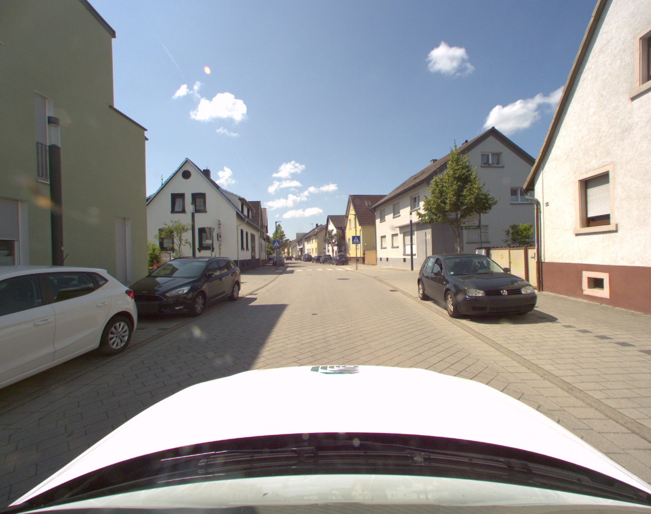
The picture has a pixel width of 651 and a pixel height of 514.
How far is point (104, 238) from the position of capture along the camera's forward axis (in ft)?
32.7

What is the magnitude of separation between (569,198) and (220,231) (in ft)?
72.3

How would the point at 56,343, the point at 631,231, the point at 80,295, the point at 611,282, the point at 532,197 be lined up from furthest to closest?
the point at 532,197
the point at 611,282
the point at 631,231
the point at 80,295
the point at 56,343

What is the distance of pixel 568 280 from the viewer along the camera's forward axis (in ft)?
27.4

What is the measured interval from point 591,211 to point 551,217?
1354mm

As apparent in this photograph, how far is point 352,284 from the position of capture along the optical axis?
46.2 feet

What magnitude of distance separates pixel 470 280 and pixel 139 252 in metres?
11.7

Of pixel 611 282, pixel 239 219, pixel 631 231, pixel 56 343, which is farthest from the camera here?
pixel 239 219

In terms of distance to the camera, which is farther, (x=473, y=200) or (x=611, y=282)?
(x=473, y=200)

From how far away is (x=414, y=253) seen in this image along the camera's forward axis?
24.1 metres

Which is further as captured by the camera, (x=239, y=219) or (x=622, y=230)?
(x=239, y=219)

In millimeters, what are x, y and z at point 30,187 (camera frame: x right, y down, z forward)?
(-7494, -1750, 7622)

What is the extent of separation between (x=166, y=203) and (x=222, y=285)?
61.4ft

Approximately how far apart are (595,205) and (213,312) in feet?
34.7

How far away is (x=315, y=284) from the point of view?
1440 centimetres

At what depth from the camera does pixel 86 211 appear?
9291mm

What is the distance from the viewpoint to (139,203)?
38.5ft

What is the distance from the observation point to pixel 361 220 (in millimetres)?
39398

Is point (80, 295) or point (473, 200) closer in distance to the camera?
point (80, 295)

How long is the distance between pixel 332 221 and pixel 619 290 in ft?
161

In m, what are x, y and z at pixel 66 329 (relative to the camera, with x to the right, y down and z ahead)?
(-3.35, 0.93, 3.90)

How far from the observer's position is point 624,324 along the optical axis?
541 cm

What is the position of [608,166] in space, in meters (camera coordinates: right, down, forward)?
(6.77, -2.14, 6.88)
